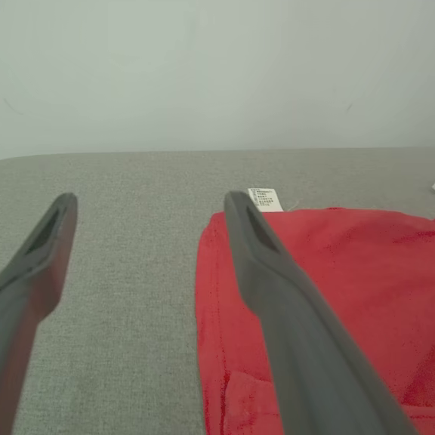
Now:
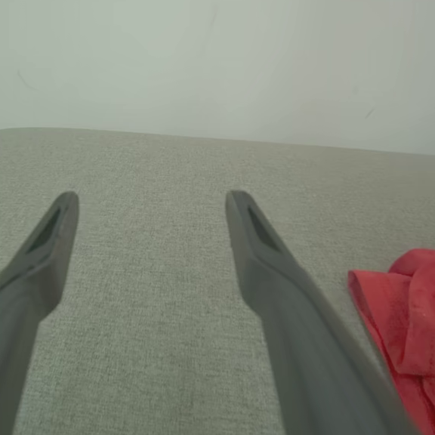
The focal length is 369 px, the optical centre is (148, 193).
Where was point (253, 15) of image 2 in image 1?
[230, 26]
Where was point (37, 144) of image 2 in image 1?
[37, 177]
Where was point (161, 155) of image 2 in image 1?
[160, 179]
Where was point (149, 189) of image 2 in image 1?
[155, 217]
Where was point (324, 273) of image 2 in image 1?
[326, 288]
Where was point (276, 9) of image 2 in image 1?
[251, 19]
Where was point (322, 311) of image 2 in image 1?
on the gripper
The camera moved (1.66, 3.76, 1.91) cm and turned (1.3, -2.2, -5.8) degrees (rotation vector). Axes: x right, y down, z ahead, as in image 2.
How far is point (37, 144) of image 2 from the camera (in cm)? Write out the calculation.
Match in image 1: (37, 177)
Lens distortion: small
Without the rotation = (37, 177) rotated by (-1.3, 2.2, 5.8) degrees = (54, 175)
Shift in y = 175 - 144 = 31 px
Pixels from centre = 175 - 193 = -18 px
Depth = (focal length × move down - pixels from centre × move ahead) / shift = (369 × 3.76 - (-18) × 1.91) / 31 = (1387.44 - (-34.38)) / 31 = 1421.82 / 31 = 45.9 cm
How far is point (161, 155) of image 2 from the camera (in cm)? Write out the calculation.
Match in image 1: (160, 179)
Lens distortion: small
Without the rotation = (160, 179) rotated by (-1.3, 2.2, 5.8) degrees = (175, 189)
Shift in y = 189 - 155 = 34 px
Pixels from centre = 189 - 193 = -4 px
Depth = (focal length × move down - pixels from centre × move ahead) / shift = (369 × 3.76 - (-4) × 1.91) / 34 = (1387.44 - (-7.64)) / 34 = 1395.08 / 34 = 41.0 cm
